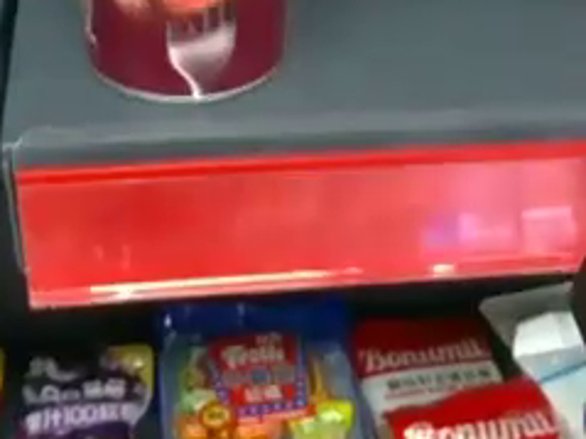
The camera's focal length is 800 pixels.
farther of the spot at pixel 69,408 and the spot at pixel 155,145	The spot at pixel 69,408.
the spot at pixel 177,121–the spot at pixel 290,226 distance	4.5 cm.
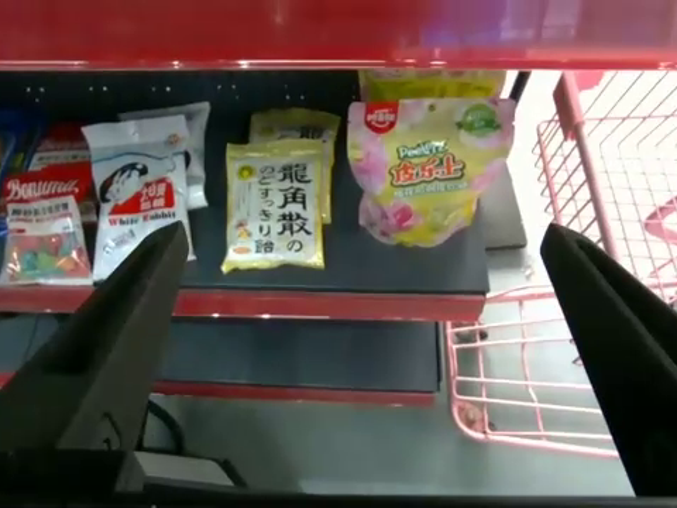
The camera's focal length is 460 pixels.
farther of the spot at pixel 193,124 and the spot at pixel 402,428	The spot at pixel 402,428.
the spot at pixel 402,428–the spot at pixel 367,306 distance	49.2 cm.
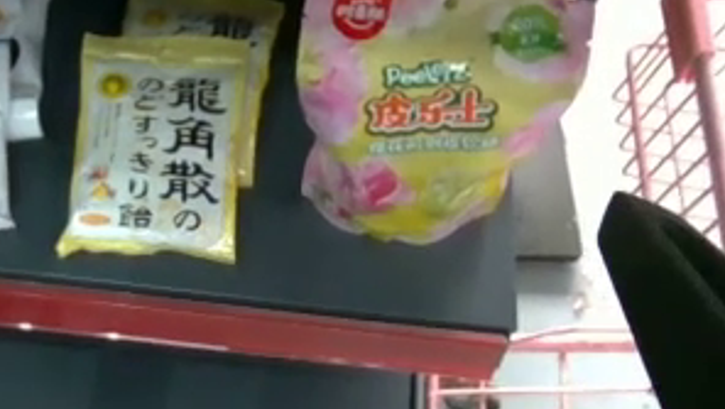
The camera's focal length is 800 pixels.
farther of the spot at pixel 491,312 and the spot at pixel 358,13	The spot at pixel 491,312.
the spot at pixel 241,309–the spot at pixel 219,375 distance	40.1 cm.
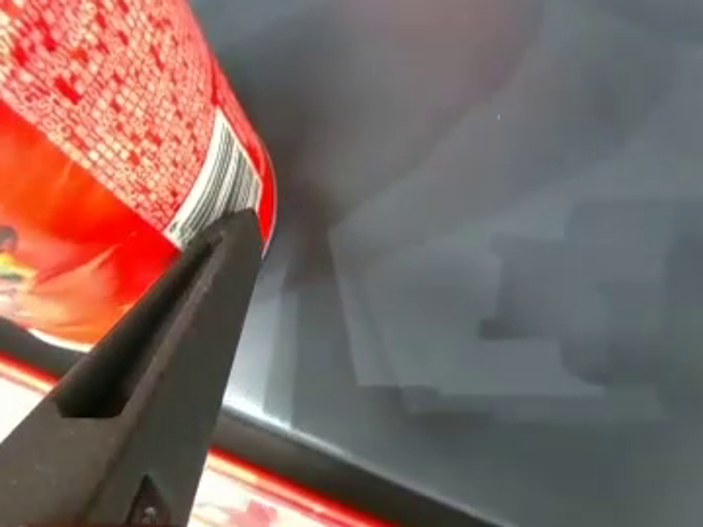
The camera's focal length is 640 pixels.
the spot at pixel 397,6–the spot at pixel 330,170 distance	5.3 cm.
